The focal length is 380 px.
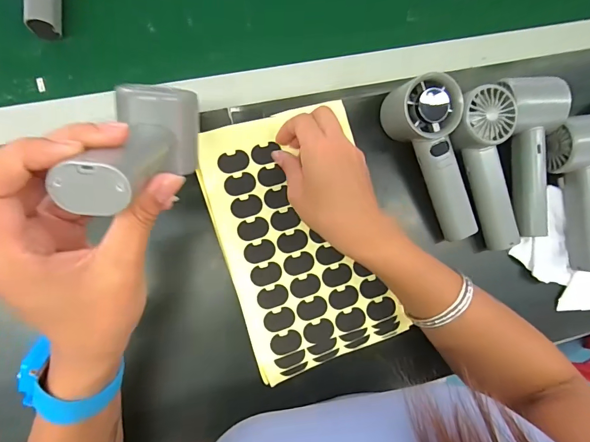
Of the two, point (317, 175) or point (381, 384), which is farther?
point (381, 384)

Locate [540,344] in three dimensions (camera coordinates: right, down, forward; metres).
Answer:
(0.198, 0.100, 0.304)

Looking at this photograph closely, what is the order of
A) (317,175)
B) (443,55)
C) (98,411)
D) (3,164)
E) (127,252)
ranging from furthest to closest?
(443,55), (317,175), (98,411), (127,252), (3,164)

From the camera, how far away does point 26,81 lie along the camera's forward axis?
0.341 meters

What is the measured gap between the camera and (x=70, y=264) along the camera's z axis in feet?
0.567

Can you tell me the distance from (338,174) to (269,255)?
0.353 feet

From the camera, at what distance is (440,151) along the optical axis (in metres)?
0.343

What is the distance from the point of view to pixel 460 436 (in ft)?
0.632

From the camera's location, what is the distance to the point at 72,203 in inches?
6.27

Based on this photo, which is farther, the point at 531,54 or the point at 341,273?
the point at 531,54

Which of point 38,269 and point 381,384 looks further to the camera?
point 381,384

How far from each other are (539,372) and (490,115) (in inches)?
8.62

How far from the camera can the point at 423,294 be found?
30.1cm

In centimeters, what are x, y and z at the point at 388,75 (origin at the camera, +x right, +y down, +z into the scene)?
(9.3, -14.4, 37.3)

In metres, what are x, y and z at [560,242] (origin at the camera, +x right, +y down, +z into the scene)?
(0.282, 0.023, 0.401)

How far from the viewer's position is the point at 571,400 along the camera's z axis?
0.273m

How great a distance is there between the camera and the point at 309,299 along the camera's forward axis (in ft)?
1.165

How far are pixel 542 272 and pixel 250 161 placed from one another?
0.321 m

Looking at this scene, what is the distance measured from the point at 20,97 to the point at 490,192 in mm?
447

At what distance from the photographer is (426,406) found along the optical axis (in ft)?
0.689

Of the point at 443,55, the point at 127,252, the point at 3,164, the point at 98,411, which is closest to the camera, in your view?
the point at 3,164

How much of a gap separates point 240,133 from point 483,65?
0.268 metres

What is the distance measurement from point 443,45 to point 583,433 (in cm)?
35.2
